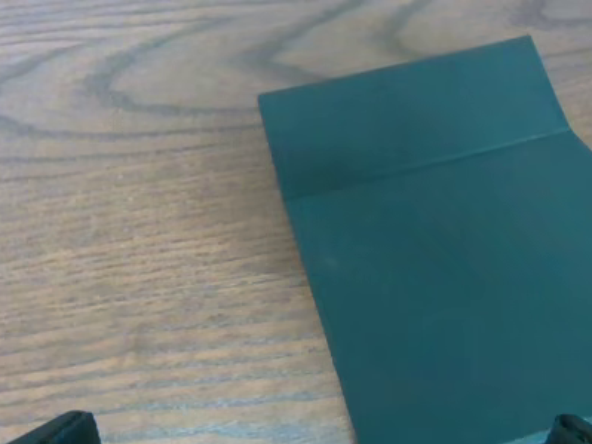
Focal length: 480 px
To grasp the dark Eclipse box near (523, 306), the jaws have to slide right.
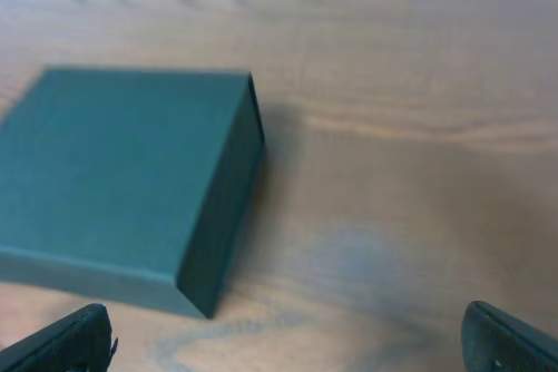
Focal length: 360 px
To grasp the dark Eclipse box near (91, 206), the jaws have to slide left.
